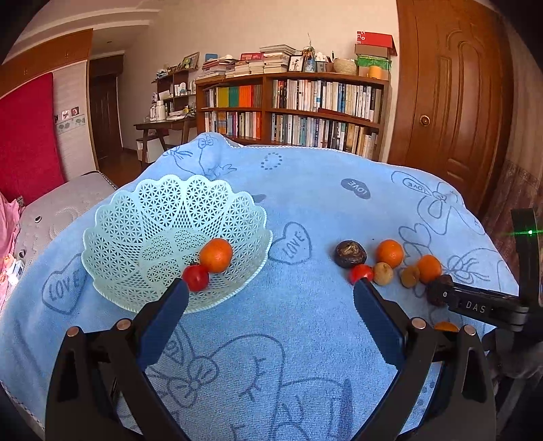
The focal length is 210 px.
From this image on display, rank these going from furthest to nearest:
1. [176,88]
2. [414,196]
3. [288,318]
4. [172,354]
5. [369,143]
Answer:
1. [176,88]
2. [369,143]
3. [414,196]
4. [288,318]
5. [172,354]

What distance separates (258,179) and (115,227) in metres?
0.288

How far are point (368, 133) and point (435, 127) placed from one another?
0.485 m

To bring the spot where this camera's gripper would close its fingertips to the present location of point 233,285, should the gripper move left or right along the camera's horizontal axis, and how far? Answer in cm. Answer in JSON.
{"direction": "left", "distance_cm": 3.1}

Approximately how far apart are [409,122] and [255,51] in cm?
134.3

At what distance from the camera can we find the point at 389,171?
0.476 meters

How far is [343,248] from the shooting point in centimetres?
24.1

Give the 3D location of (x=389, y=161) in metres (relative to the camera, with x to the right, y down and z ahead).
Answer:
(0.806, -0.410, 1.193)

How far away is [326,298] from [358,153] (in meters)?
1.152

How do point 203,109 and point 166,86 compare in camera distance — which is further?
point 166,86

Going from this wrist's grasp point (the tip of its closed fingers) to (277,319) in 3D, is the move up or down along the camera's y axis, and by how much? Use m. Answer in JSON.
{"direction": "down", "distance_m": 0.058}

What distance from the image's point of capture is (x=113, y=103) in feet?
11.583

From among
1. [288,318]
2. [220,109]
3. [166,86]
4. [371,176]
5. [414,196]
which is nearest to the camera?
[288,318]

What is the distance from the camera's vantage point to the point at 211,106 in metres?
1.695

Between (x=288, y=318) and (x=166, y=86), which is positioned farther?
(x=166, y=86)

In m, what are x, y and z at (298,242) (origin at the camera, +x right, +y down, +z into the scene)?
(0.038, 0.027, 0.277)

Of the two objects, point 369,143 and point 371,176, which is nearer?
point 371,176

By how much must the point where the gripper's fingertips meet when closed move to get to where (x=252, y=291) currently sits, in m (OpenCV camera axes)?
(-0.018, 0.038, 0.079)

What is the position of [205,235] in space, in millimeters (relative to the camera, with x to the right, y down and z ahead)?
(-88, 18, 275)

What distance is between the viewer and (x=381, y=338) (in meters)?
0.073

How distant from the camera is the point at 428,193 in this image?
1.380 feet

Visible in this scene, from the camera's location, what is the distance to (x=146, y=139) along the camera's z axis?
2410 millimetres

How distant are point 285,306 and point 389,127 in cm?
136.8

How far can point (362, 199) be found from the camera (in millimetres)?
374

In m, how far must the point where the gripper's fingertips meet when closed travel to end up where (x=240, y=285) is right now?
0.047

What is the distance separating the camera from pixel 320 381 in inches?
5.24

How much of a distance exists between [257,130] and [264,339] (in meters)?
1.580
